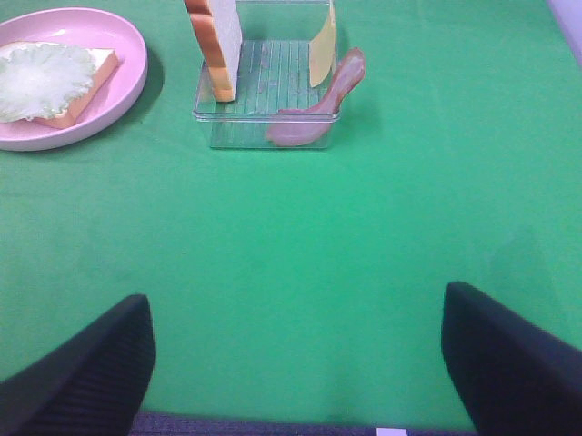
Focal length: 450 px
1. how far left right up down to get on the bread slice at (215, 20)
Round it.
Left: 6 cm, up: 8 cm
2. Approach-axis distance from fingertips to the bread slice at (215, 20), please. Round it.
33 cm
